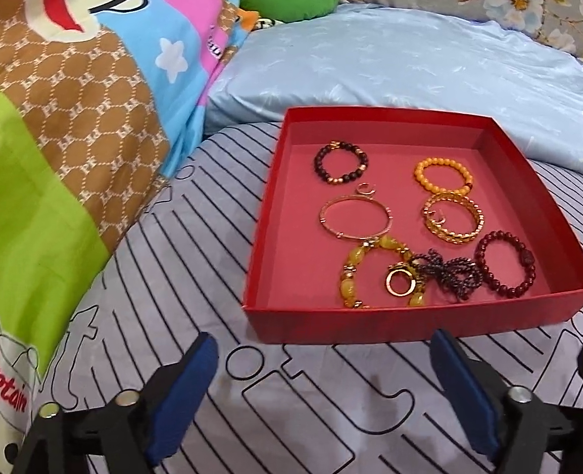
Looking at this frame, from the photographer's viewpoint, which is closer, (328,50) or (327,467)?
(327,467)

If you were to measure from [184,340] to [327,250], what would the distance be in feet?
0.424

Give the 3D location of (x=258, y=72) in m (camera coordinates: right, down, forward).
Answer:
(-0.055, -0.256, 0.435)

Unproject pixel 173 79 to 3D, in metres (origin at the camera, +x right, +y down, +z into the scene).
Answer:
(-0.153, -0.198, 0.337)

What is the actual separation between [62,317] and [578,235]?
1.661ft

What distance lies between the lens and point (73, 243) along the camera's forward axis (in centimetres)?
23.0

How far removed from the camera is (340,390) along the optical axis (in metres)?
0.171

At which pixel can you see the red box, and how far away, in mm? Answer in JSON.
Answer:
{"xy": [422, 317], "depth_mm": 157}

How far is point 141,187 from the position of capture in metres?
0.308

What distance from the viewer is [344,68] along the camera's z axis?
0.423 metres

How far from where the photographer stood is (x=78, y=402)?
17.1 centimetres

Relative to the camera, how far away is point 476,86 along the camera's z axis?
38.4cm

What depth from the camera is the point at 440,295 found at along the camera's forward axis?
204mm

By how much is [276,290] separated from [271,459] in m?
0.118

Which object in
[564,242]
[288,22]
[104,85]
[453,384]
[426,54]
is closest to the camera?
[453,384]

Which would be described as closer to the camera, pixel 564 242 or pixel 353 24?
pixel 564 242

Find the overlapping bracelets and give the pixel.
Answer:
(452, 272)

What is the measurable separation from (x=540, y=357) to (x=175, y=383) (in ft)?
0.750

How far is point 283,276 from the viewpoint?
0.232 meters
